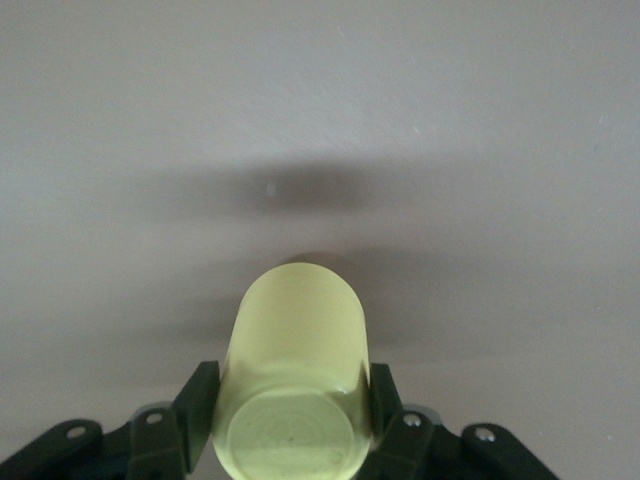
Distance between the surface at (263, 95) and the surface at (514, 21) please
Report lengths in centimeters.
about 15.0 centimeters
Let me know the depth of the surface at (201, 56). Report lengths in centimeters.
about 22.1 centimeters
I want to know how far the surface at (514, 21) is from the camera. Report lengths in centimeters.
about 21.9 centimeters
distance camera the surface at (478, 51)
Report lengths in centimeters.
about 22.1 centimeters
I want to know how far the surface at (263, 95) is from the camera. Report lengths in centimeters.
about 22.5 centimeters
